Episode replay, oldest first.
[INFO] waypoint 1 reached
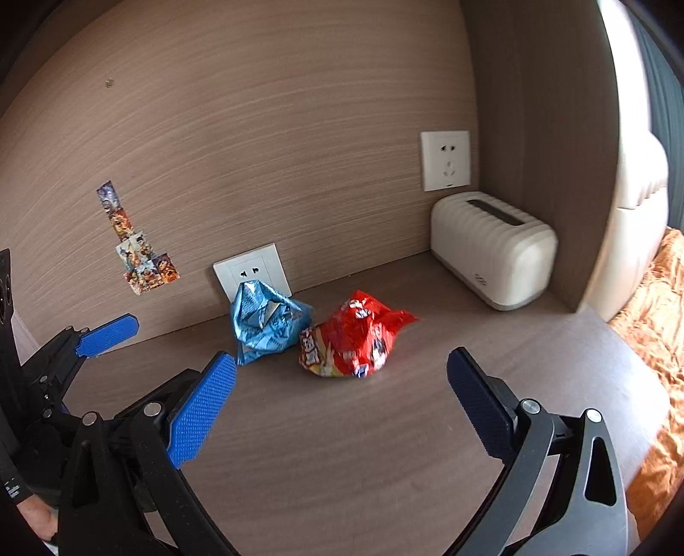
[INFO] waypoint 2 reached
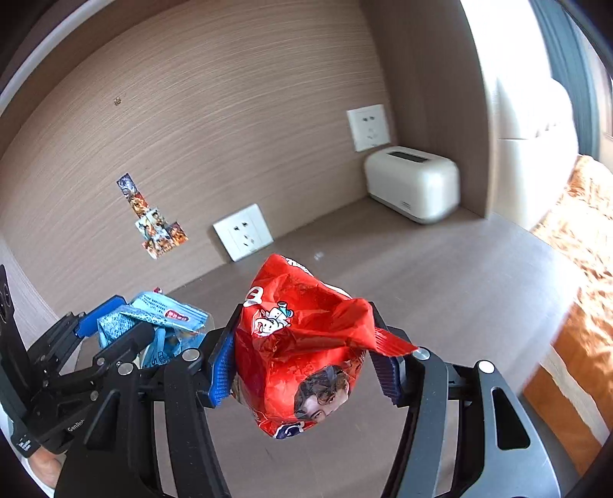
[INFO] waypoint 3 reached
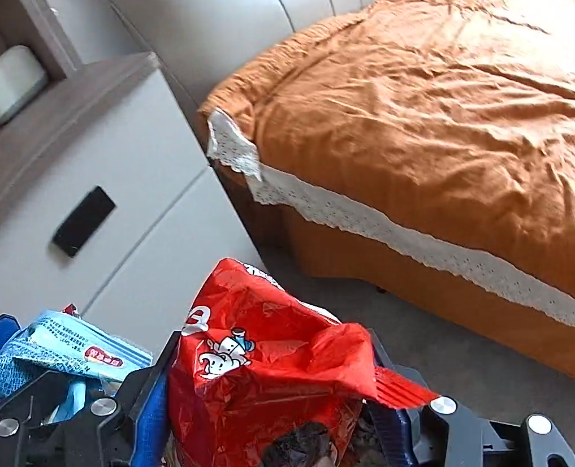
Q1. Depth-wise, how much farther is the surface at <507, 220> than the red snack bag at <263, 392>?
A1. around 13.5 inches

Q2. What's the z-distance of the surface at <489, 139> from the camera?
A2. around 18.9 inches

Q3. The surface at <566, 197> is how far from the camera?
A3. around 15.2 inches

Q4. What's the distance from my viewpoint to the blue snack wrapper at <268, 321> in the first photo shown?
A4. around 9.9 inches

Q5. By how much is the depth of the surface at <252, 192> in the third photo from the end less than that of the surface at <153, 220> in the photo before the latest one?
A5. 2.5 inches

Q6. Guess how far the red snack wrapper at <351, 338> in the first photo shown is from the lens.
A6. around 8.8 inches

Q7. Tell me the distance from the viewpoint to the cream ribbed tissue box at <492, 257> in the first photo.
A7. around 9.8 inches

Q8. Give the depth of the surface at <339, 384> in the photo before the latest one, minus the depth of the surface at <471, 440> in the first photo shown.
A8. -3.2 inches

